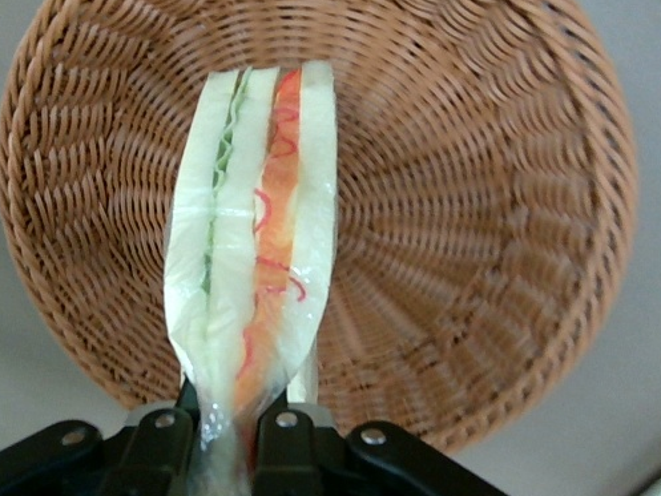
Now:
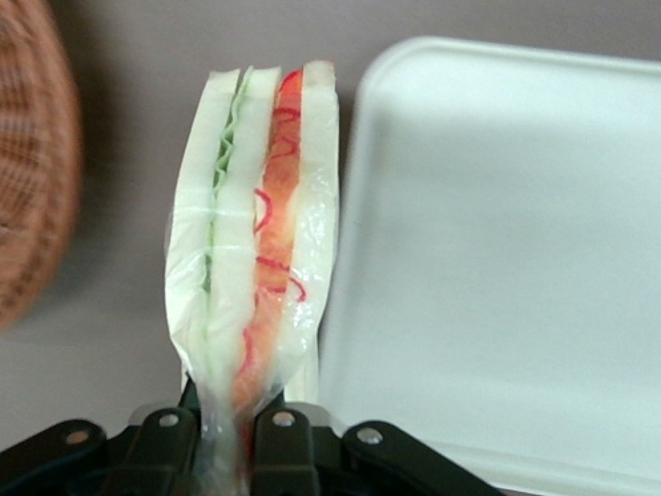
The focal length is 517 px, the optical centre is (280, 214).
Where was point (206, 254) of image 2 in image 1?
moved
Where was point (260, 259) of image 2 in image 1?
moved
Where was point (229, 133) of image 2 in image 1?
moved
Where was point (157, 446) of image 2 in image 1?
on the gripper
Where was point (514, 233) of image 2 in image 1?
out of view
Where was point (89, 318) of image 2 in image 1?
hidden
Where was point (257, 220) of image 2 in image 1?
moved
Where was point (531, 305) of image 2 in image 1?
out of view
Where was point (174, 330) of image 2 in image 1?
moved
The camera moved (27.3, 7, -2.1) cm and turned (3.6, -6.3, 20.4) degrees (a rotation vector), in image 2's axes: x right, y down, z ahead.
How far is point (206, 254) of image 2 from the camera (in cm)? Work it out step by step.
In image 1: it moved, so can't triangulate
Estimated depth ≈ 14.1 cm
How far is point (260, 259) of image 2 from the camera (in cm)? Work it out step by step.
In image 1: it moved, so can't triangulate
Estimated depth ≈ 13.9 cm
